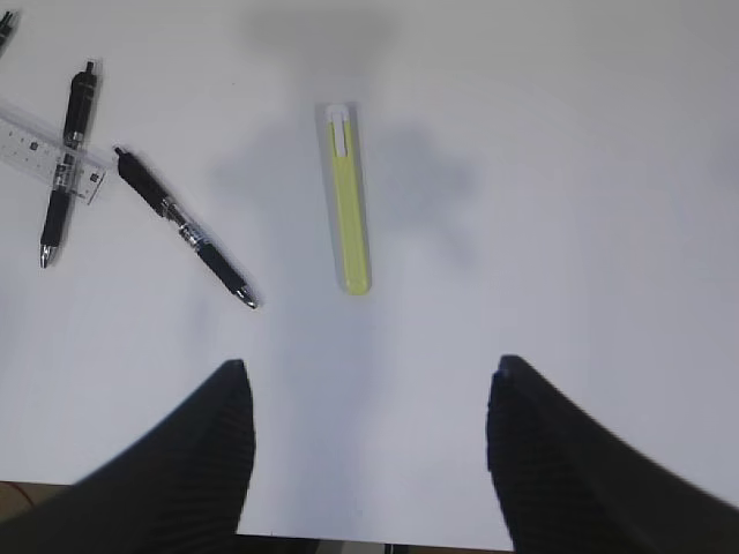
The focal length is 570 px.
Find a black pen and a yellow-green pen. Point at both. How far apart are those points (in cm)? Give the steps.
Black pen: pixel (132, 170), depth ≈ 39.0 cm
Yellow-green pen: pixel (344, 166), depth ≈ 37.5 cm
Offset across the image ≈ 14.6 cm
Depth offset = 39.0 - 37.5 = 1.5 cm
Distance = √(offset across the image² + depth offset²) = √(14.6² + 1.5²) = 14.7 cm
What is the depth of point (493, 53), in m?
0.382
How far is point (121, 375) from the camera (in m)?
0.390
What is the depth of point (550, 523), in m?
0.086
